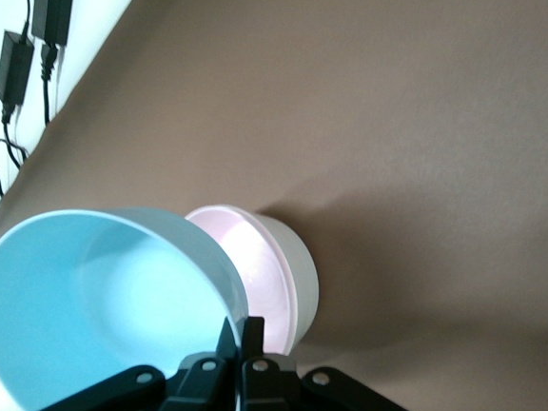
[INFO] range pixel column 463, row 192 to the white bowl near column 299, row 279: 104 millimeters.
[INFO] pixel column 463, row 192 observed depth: 201 millimeters.
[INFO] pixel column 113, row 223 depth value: 175 millimeters.
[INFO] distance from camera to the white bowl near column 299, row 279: 222 millimeters.
